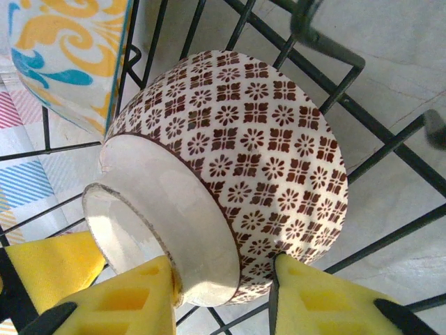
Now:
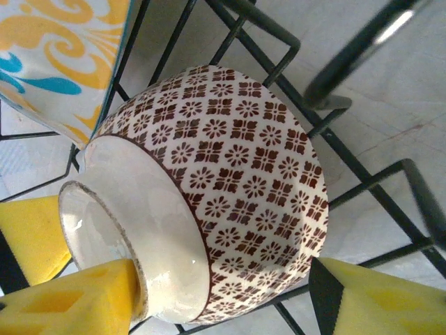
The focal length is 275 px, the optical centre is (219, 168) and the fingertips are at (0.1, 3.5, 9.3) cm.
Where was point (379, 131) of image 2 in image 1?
[413, 96]
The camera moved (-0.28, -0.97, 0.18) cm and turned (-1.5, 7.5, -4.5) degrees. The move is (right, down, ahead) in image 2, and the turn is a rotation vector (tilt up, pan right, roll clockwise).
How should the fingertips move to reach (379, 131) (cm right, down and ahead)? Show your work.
Match in image 1: (413, 96)
Lens distortion: small
With the camera's turn undone = (413, 96) rotated by (1.5, -7.5, 4.5) degrees = (369, 107)
Disparity in y = 107 - 131 = -24 px
Pixels from centre = 107 - 168 = -61 px
Depth = (focal length * move down - pixels from centre * move ahead) / disparity = (275 * (-0.97) - (-61) * 0.18) / (-24) = (-266.75 - (-10.98)) / (-24) = -255.77 / (-24) = 10.7 cm
Right of the camera = (x - centre x) * depth / focal length = (379 - 219) * 10.7 / 275 = 6.2 cm
Down from the camera = (y - centre y) * depth / focal length = (131 - 168) * 10.7 / 275 = -1.4 cm
From the fingertips = (right, down, depth) - fingertips = (6.2, -1.4, 10.7) - (0.1, 3.5, 9.3) = (6.1, -4.9, 1.4) cm
Between the fingers? no
